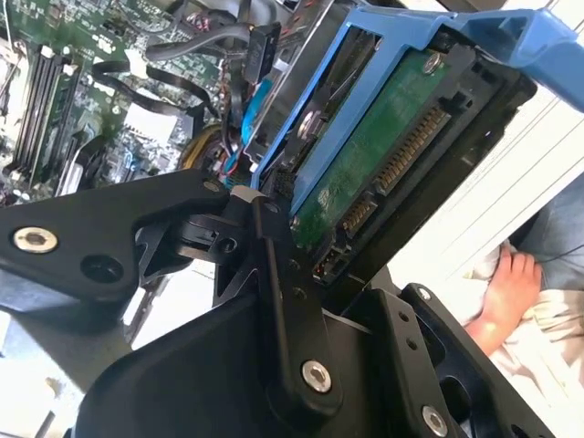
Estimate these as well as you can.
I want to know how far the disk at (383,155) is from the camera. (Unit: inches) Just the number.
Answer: 3.9
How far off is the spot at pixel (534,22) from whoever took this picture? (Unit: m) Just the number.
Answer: 0.069
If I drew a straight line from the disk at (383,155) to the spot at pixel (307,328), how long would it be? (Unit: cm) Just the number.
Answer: 5.1
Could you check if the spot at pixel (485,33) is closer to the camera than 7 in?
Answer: yes
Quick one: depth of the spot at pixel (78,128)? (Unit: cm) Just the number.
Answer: 36.7
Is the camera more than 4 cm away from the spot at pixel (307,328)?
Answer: yes
